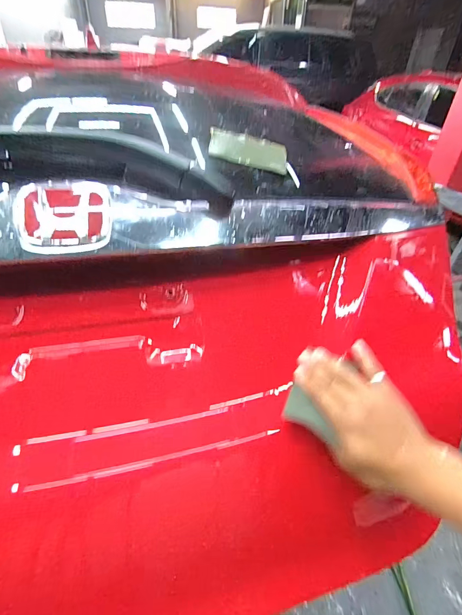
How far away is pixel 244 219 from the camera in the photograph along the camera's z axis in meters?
0.428

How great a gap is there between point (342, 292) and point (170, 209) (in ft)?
0.840

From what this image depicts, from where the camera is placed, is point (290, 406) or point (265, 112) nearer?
point (290, 406)

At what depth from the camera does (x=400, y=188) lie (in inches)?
23.46

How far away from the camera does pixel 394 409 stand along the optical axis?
37.5 centimetres

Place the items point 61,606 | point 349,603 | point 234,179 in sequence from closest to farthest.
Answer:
point 61,606, point 234,179, point 349,603

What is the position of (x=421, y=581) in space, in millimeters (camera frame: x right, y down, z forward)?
(685, 986, 1208)

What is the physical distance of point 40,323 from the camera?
0.400m

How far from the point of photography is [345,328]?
1.509ft

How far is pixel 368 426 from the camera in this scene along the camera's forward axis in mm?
365

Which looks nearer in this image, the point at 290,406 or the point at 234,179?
the point at 290,406

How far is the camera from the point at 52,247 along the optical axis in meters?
0.360

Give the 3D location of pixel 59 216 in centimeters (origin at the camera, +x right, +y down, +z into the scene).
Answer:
(-18.5, -9.8, 36.1)

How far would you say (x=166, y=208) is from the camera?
40.2 centimetres

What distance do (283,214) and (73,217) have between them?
25.6 centimetres

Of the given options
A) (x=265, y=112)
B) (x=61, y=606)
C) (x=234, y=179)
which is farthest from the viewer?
(x=265, y=112)

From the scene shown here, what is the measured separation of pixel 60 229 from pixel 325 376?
0.350 metres

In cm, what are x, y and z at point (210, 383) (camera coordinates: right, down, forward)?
(-2.5, 9.5, 42.0)

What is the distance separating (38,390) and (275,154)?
455mm

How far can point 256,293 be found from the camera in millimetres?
440

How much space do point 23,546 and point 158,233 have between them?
1.142ft

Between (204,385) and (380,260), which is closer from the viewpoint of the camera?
(204,385)

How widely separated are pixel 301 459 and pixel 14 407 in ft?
1.074
